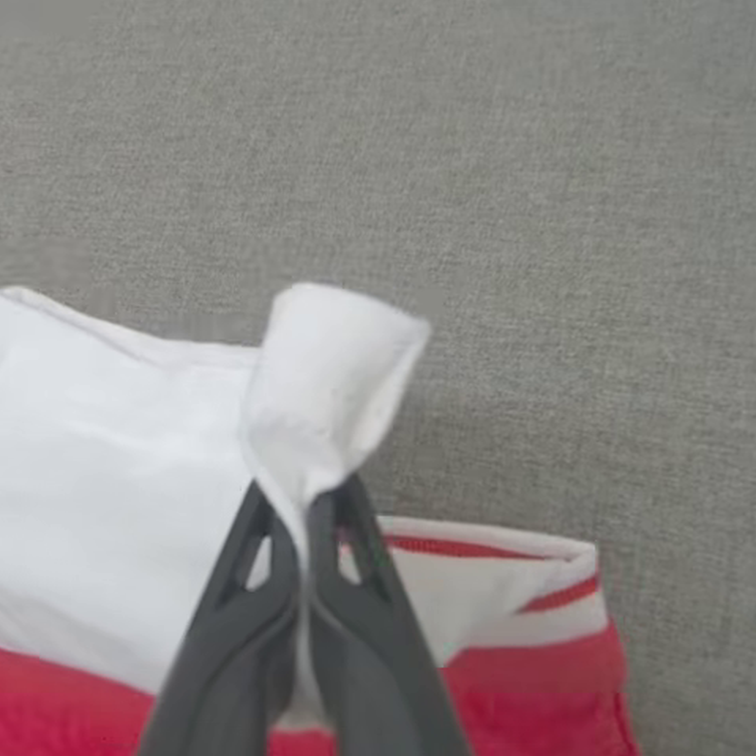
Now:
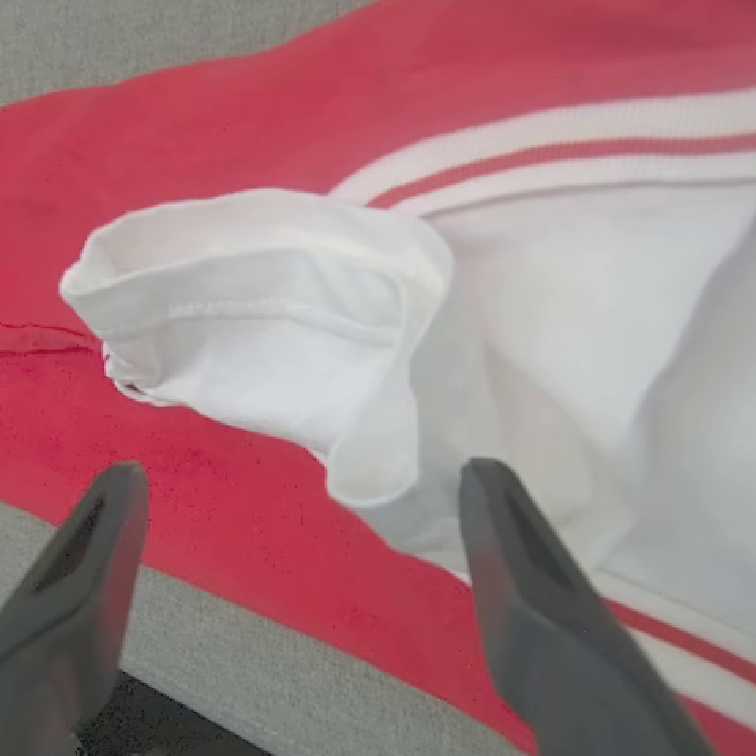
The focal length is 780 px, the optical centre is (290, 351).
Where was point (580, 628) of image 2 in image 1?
on the gripper
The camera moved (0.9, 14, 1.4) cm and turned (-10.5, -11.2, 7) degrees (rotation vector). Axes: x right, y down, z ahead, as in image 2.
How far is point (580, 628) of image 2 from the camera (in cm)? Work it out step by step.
Same point in image 1: it moves with the camera, so can't triangulate
Estimated depth ≈ 7.5 cm
